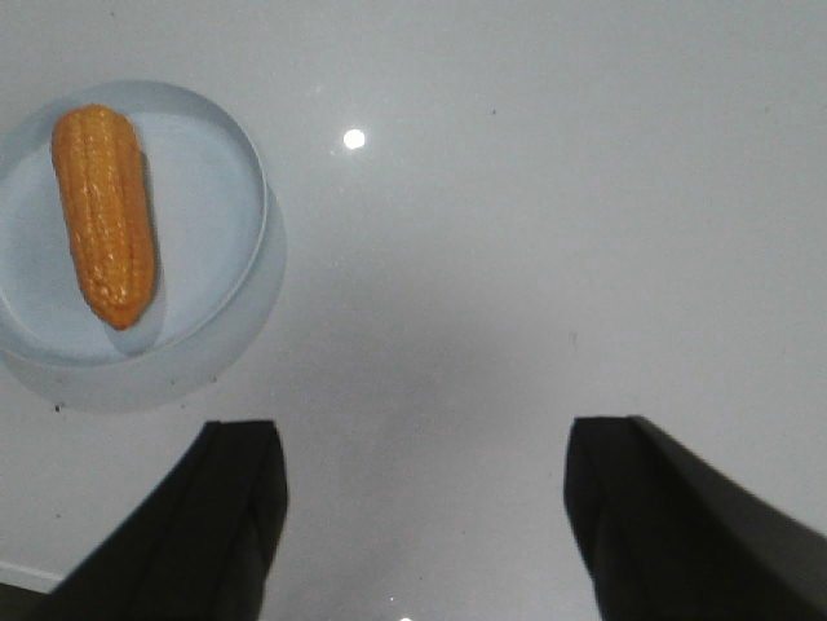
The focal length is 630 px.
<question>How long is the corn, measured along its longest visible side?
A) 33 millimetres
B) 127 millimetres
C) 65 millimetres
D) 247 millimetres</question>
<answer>B</answer>
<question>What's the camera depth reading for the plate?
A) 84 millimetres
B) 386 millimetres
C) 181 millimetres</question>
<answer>B</answer>
